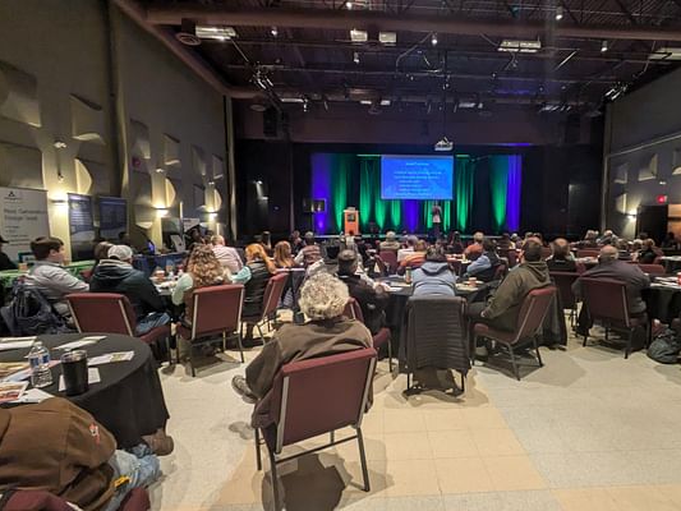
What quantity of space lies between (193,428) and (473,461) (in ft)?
6.46

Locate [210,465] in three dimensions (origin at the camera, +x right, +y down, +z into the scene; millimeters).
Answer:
(-761, 1272, 2664)

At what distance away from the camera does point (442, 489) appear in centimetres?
222

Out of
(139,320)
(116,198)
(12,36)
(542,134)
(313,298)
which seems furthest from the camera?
(542,134)

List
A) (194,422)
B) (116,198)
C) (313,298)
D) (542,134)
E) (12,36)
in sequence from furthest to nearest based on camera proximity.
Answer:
(542,134) > (116,198) > (12,36) > (194,422) > (313,298)

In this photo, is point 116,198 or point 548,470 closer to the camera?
point 548,470

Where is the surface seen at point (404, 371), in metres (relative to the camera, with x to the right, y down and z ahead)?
(0.65, 1.14, 4.03)

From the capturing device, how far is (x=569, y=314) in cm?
593

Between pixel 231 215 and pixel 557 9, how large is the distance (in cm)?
1089

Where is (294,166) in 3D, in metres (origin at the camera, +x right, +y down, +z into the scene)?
(-1.49, -3.10, 14.91)

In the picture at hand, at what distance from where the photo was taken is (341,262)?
3.76 m

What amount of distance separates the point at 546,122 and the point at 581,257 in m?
7.66

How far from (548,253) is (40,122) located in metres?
8.80

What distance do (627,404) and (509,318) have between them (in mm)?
1150

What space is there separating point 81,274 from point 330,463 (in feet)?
19.0

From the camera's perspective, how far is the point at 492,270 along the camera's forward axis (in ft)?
16.5

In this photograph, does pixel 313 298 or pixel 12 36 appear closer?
pixel 313 298

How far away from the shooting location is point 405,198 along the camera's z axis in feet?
49.3

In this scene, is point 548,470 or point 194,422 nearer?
point 548,470

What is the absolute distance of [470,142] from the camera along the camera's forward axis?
14.2m

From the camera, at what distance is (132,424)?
6.76 ft

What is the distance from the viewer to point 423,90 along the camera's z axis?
40.6 feet

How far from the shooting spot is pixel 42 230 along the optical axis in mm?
6981
